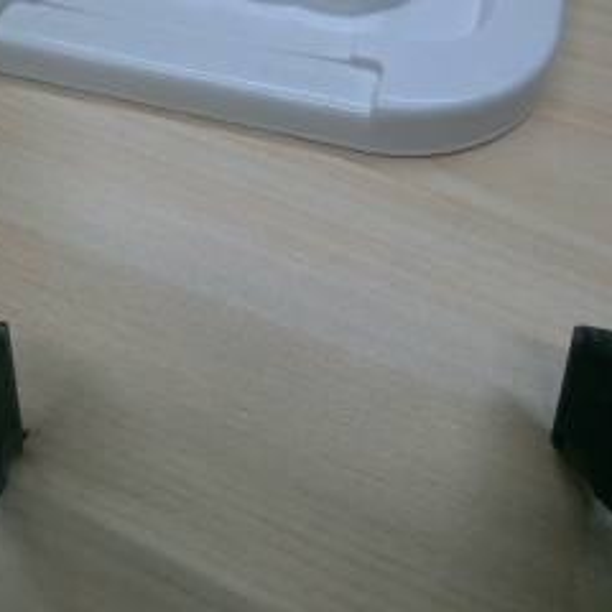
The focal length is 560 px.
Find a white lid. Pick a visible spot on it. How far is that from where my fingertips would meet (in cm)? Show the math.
Where the fingertips would meet: pixel (279, 338), depth ≈ 11.2 cm
White lid: pixel (396, 77), depth ≈ 12.0 cm
Ahead = object depth - fingertip depth = 12.0 - 11.2 = 0.8 cm
Right of the fingertips ≈ 2.6 cm
Down from the fingertips ≈ -5.6 cm
Total distance = √(ahead² + right² + down²) = √(0.8² + 2.6² + (-5.6)²) = 6.2 cm
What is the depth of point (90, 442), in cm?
9.7
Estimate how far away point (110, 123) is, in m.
0.131
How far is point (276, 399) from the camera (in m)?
0.100
